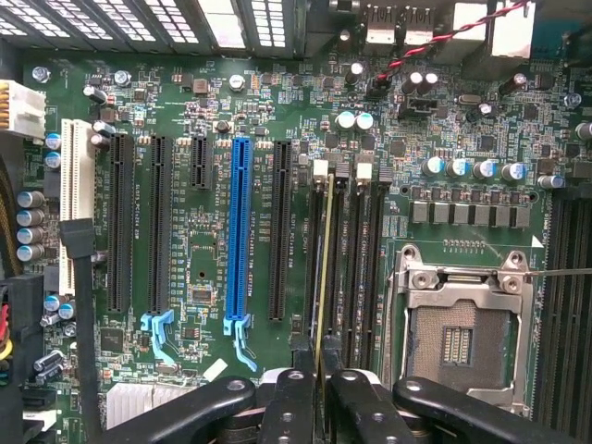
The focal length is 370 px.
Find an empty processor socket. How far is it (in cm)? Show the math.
Pixel: (460, 333)
Endpoints: (406, 325), (529, 331)
Apparent size = sqrt((529 - 406)**2 + (331 - 325)**2) = 123 px
Physical size ~ 6.5 cm
Distance from the camera = focal length * physical size / apparent size = 370 * 6.5 / 123 = 19.6 cm
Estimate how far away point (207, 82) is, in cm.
18.5
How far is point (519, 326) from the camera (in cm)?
18.5
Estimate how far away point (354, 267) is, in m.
0.19
